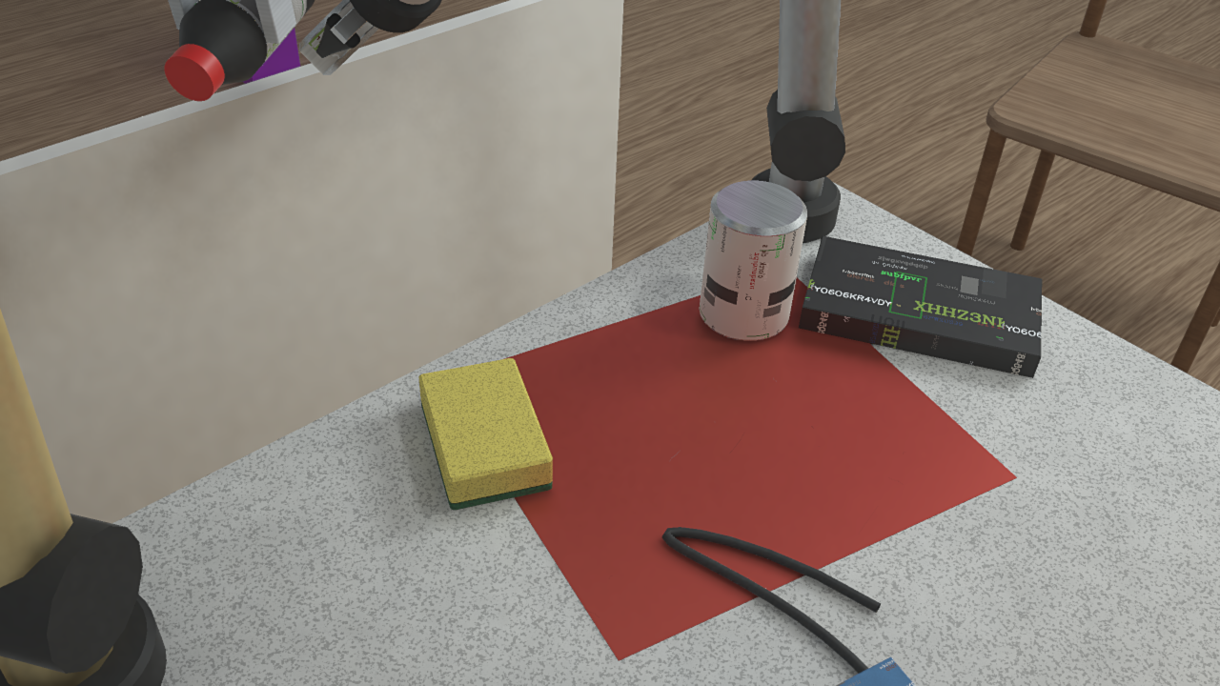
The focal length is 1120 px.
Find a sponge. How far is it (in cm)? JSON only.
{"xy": [484, 433], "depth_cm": 77.0}
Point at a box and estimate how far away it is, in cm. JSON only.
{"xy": [925, 306], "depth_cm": 90.9}
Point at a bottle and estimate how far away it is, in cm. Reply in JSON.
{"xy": [220, 46], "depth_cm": 64.7}
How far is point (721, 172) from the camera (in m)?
2.461
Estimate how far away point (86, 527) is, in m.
0.573
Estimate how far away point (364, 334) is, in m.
1.223
